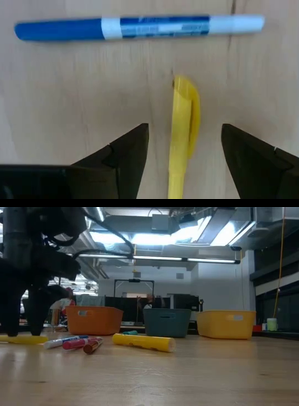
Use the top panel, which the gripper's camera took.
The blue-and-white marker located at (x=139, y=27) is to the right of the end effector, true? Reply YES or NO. NO
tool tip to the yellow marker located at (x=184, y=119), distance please 0.9 centimeters, roughly.
